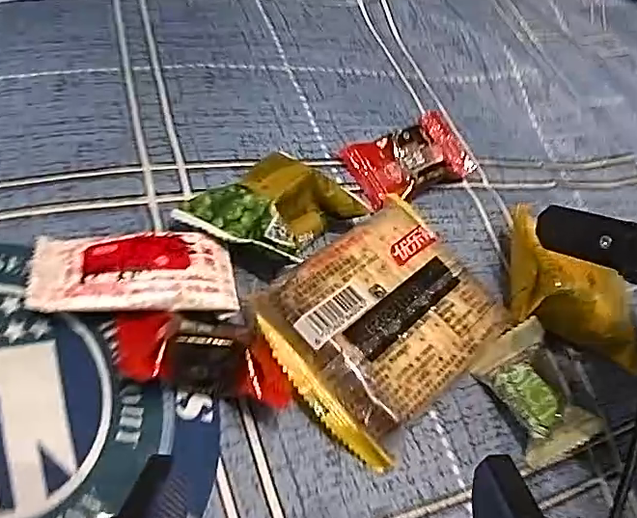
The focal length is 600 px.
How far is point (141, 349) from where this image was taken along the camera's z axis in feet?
0.57

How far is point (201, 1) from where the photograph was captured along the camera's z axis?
315 mm

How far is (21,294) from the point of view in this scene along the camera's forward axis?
18.9 cm

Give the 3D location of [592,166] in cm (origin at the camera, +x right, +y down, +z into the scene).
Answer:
(17.2, -6.2, 34.6)

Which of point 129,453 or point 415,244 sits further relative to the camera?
point 415,244

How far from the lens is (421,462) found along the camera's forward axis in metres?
0.20

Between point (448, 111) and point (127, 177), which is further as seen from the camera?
point (448, 111)

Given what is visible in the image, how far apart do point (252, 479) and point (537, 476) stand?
0.374 feet

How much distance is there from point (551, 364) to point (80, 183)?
212mm

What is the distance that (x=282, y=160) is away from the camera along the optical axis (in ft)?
0.78

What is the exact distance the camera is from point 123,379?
0.18 m

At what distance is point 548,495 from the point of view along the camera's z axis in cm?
20.9

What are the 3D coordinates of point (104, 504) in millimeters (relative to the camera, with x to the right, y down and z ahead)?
(-65, 73, 160)

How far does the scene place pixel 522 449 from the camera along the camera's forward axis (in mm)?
217

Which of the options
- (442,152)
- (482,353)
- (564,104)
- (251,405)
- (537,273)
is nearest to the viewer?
(251,405)

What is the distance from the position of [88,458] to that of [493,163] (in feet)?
0.81

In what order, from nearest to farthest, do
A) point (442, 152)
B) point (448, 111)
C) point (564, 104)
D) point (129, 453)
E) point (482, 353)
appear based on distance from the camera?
point (129, 453) → point (482, 353) → point (442, 152) → point (448, 111) → point (564, 104)

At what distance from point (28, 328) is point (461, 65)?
292 millimetres

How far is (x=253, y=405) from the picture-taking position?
194 millimetres

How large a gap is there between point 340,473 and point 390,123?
0.18 meters

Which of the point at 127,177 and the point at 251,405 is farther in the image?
the point at 127,177

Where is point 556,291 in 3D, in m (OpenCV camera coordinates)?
(0.098, 0.012, 0.232)

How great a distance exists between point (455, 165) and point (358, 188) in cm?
5.5
